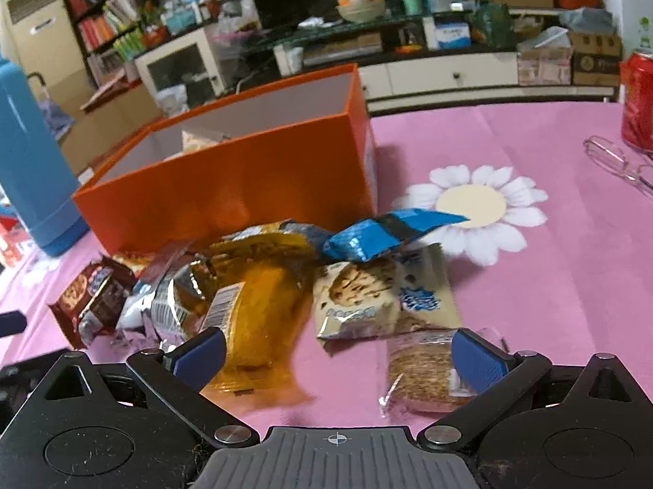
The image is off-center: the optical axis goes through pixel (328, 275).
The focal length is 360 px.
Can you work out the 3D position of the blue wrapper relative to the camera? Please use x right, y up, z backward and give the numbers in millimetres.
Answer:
24, 6, -206
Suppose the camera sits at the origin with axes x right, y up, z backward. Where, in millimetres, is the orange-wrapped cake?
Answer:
-47, -46, -197
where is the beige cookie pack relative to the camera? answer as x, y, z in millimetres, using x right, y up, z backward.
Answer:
16, -33, -209
